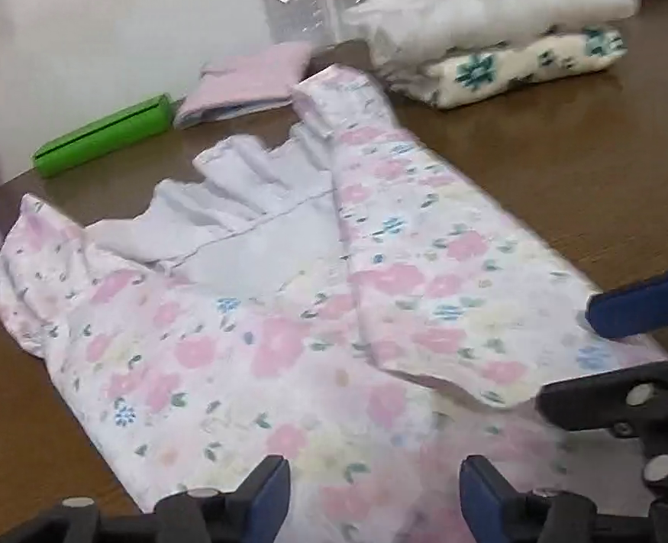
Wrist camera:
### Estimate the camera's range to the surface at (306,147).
About 36.5 centimetres.

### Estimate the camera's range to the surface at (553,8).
About 37.8 centimetres.

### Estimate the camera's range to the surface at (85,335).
About 25.2 centimetres.

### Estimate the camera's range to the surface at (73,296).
About 27.9 centimetres.

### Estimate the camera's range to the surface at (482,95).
About 40.9 centimetres.

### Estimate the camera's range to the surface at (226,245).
About 30.1 centimetres.

